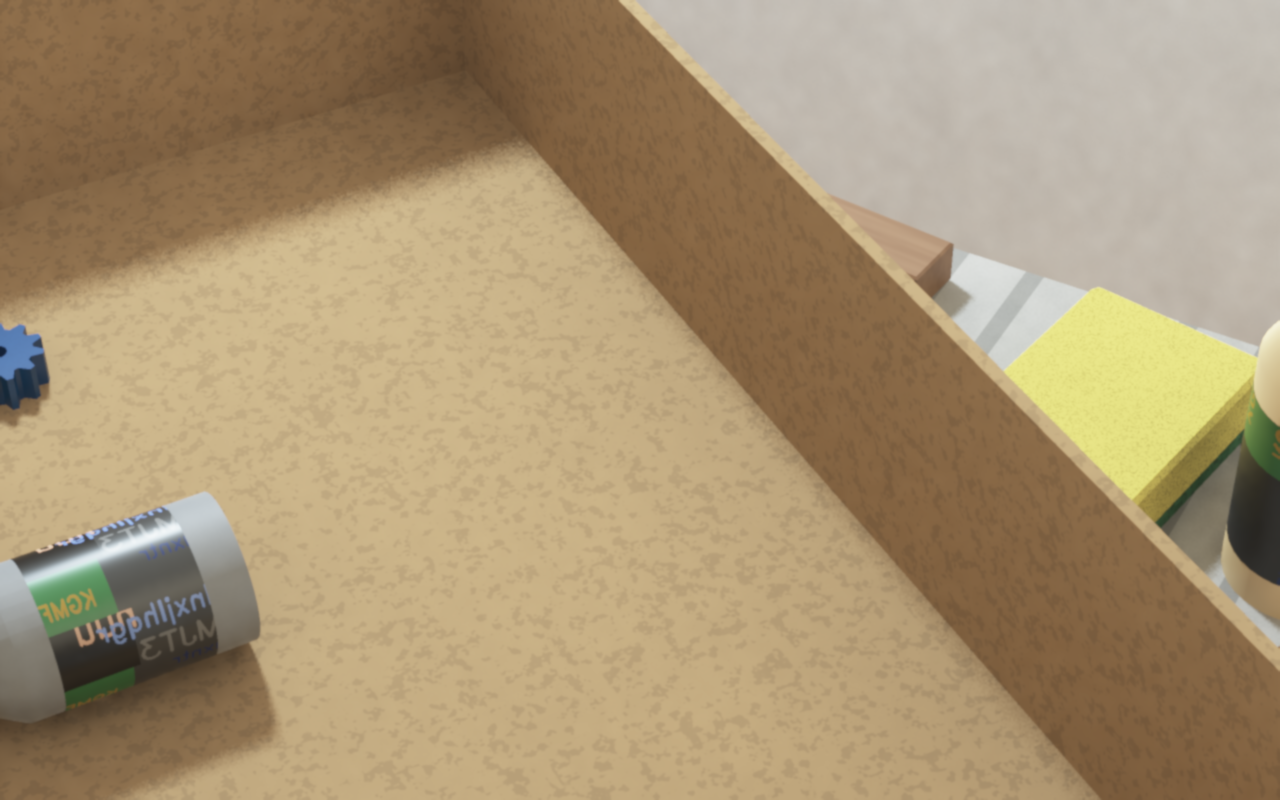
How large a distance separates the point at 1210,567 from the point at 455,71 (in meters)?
0.414

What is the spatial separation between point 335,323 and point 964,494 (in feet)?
0.934

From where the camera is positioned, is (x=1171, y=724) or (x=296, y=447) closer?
(x=1171, y=724)

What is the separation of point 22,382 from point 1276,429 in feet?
1.495

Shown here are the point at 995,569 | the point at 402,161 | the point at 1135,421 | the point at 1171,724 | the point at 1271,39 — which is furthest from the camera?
the point at 1271,39

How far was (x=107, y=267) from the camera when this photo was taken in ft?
3.462

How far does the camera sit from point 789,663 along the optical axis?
2.918 ft

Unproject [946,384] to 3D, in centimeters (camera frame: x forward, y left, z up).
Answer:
(84.7, -9.8, 0.5)

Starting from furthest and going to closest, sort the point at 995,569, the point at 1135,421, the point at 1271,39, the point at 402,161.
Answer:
the point at 1271,39, the point at 402,161, the point at 1135,421, the point at 995,569

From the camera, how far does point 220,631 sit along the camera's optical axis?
2.846 feet

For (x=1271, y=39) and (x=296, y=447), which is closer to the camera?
(x=296, y=447)

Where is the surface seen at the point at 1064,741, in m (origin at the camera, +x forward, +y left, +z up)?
(0.853, -0.136, -0.110)

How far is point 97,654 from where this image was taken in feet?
2.783

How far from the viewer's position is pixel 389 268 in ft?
3.455

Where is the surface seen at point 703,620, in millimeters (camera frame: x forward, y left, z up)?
(905, -22, -75)

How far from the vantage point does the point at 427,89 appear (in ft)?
3.765

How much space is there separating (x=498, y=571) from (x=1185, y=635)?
26.1 cm

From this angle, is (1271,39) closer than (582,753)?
No

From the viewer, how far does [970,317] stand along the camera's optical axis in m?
1.030

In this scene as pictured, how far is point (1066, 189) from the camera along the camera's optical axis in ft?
4.684

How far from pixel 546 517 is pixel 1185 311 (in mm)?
578

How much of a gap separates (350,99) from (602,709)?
0.367 m

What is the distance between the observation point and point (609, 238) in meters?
1.067
